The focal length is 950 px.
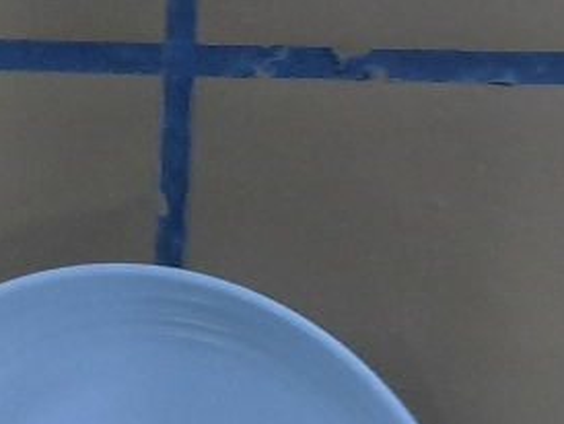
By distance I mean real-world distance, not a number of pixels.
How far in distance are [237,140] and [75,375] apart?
8.5 centimetres

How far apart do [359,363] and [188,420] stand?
0.063m

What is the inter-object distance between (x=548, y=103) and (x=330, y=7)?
7.2cm

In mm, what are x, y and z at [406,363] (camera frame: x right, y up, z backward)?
(37, -45, -281)

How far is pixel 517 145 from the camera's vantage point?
0.274m

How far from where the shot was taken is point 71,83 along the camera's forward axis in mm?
305

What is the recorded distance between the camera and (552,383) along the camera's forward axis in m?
0.272

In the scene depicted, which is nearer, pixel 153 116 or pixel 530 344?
pixel 530 344

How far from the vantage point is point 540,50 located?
0.894 feet

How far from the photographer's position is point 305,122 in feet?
0.947

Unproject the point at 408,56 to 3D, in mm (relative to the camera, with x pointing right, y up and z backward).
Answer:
(38, 47, -281)

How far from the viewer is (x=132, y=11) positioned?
11.84 inches

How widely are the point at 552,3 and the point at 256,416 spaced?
150mm

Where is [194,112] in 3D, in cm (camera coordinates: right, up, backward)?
(-2.6, 3.1, -29.6)

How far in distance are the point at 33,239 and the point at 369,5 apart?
12.6 centimetres

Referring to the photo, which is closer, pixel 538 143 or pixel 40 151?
pixel 538 143

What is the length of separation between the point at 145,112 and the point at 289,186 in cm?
5.0

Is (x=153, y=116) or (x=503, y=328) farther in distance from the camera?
(x=153, y=116)

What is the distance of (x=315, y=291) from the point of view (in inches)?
11.33

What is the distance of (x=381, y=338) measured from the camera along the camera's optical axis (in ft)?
0.929

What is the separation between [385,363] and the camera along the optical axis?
0.283 metres
